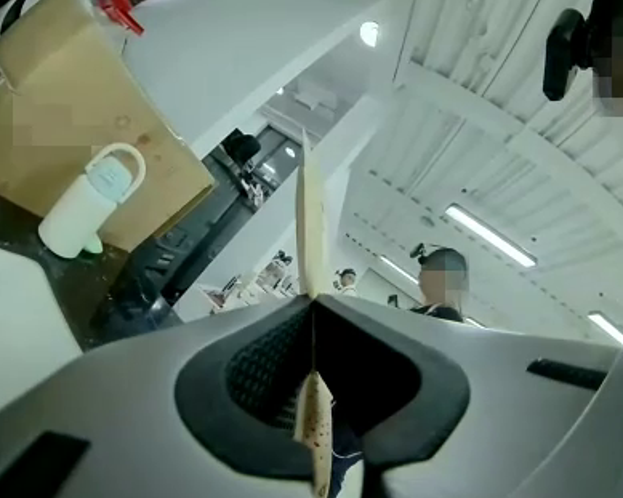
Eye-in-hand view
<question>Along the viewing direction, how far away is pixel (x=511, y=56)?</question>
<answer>1.02 m.</answer>
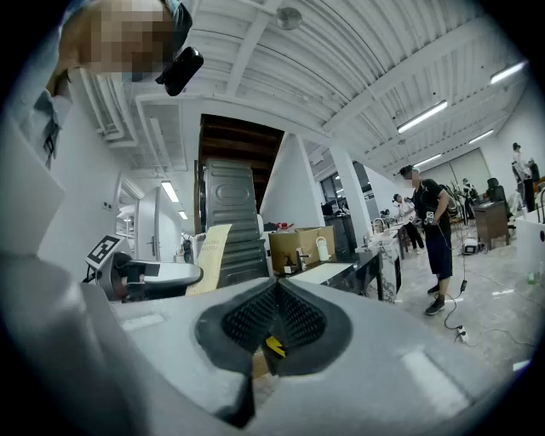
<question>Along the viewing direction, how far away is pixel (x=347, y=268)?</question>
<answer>0.76 m.</answer>
